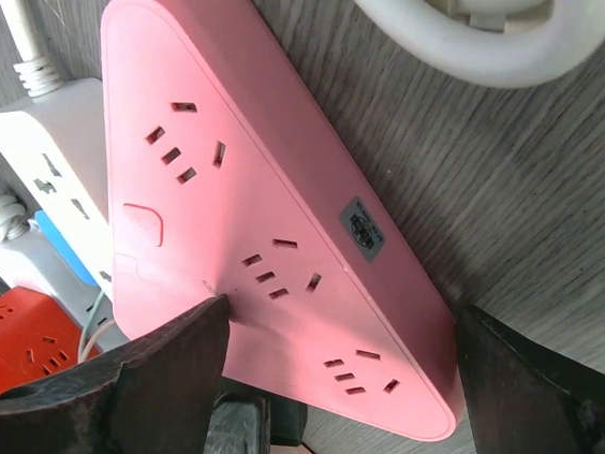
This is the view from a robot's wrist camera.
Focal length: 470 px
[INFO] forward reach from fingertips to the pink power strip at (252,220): 5mm
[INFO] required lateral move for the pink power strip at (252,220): left
